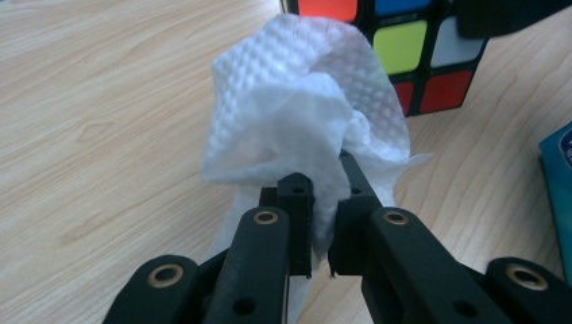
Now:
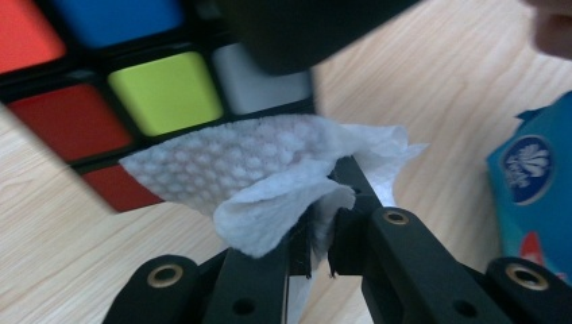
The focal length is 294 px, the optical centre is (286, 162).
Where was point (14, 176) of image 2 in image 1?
[95, 117]
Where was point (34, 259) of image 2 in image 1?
[120, 190]
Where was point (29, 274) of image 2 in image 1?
[116, 202]
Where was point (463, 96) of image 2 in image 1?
[514, 88]
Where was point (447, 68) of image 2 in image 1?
[498, 62]
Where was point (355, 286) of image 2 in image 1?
hidden
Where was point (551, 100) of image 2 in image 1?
out of view
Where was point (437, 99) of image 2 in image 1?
[489, 88]
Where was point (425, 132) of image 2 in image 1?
[479, 117]
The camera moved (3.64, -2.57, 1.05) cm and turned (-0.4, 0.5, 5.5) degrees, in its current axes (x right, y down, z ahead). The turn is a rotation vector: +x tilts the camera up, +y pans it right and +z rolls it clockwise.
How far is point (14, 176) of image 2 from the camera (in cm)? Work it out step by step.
In image 1: (95, 117)
Lens distortion: small
With the camera's turn undone = (95, 117) rotated by (0.4, -0.5, -5.5) degrees = (88, 133)
Parallax in x = 88 - 14 = 74 px
Pixels from centre = 88 - 286 = -198 px
Depth = (focal length * move right - pixels from centre * move ahead) / parallax = (294 * 3.64 - (-198) * 1.05) / 74 = (1070.16 - (-207.9)) / 74 = 1278.06 / 74 = 17.3 cm
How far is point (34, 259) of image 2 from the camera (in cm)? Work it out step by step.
In image 1: (120, 190)
Lens distortion: small
With the camera's turn undone = (120, 190) rotated by (0.4, -0.5, -5.5) degrees = (120, 204)
Parallax in x = 120 - 34 = 86 px
Pixels from centre = 120 - 286 = -166 px
Depth = (focal length * move right - pixels from centre * move ahead) / parallax = (294 * 3.64 - (-166) * 1.05) / 86 = (1070.16 - (-174.3)) / 86 = 1244.46 / 86 = 14.5 cm
